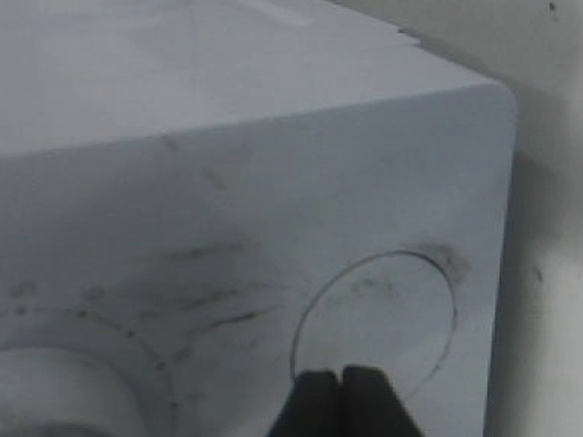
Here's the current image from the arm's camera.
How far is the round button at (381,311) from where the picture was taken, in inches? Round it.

5 in.

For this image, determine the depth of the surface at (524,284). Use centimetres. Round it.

17 cm.

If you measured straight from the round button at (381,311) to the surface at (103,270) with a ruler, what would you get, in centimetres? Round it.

5 cm.

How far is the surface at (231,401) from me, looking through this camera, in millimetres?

131 mm.

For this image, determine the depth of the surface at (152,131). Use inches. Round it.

4 in.

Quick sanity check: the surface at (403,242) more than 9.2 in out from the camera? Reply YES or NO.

NO.

